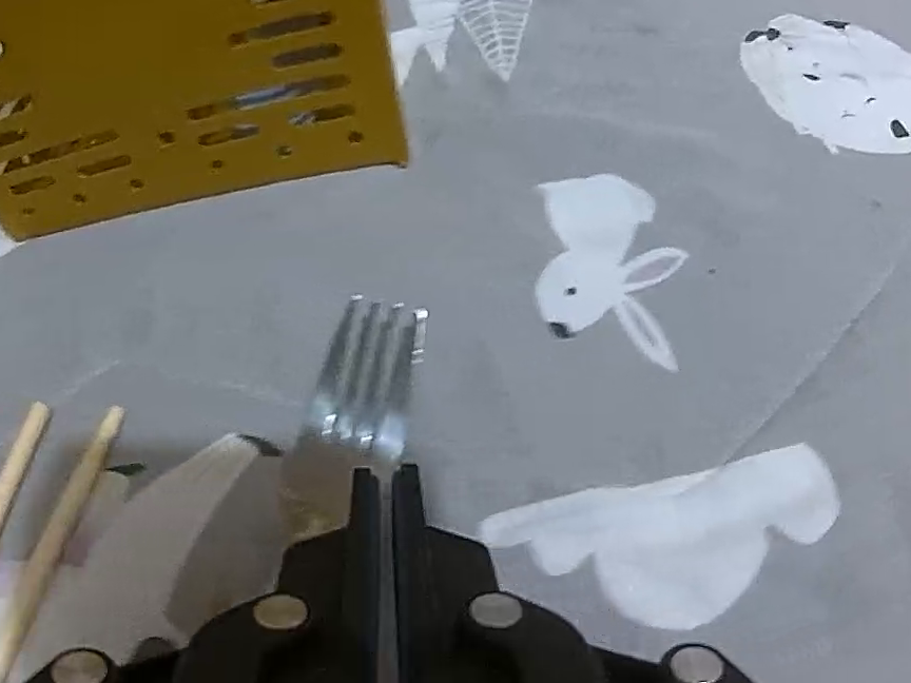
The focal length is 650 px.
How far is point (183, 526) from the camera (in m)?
0.140
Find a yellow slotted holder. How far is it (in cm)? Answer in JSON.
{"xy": [137, 5], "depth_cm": 15.4}
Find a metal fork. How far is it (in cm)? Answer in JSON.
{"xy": [360, 405], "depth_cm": 15.2}
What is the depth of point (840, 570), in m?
0.106
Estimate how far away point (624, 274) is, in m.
0.162
